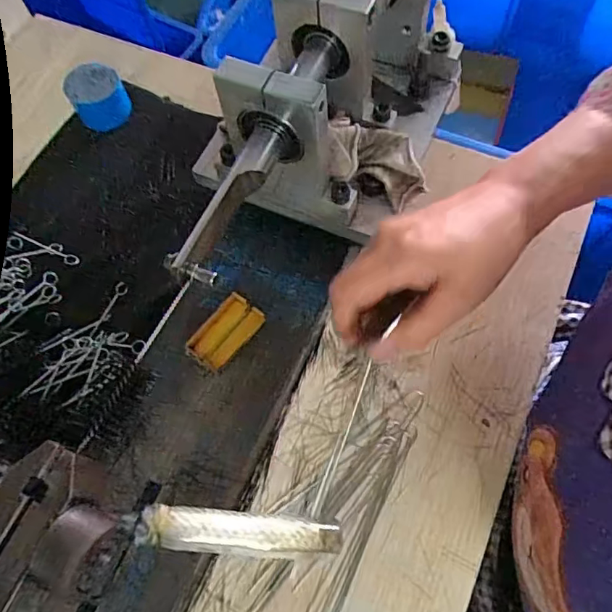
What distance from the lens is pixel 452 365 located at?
1.282 feet

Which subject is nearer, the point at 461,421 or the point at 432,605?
the point at 432,605

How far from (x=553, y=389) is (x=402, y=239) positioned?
0.392 feet

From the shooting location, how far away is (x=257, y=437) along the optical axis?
350mm

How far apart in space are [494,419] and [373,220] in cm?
16.8

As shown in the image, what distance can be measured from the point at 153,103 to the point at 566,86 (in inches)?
26.54

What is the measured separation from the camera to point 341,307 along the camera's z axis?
11.26 inches

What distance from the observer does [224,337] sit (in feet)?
1.170

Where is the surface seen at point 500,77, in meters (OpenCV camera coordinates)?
(0.318, -0.374, 0.851)

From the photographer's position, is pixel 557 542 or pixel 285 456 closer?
pixel 557 542

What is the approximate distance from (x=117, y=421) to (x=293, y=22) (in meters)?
0.275

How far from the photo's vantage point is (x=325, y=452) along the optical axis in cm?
37.4

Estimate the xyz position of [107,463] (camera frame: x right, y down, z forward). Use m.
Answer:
(-0.127, 0.101, 0.335)

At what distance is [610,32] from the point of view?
2.500 ft

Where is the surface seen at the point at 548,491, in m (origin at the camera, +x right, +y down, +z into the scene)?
(0.120, 0.091, 0.257)

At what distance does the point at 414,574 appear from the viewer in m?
0.340

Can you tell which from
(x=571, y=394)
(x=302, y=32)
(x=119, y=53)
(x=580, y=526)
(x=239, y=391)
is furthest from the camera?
(x=119, y=53)

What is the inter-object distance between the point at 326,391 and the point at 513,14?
0.702 meters

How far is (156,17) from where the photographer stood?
118.9cm

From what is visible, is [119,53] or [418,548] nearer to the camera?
[418,548]

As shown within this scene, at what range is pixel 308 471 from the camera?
1.215 ft

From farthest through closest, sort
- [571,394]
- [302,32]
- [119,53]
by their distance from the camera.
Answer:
[119,53] > [302,32] > [571,394]

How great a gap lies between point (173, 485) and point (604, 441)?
0.797ft
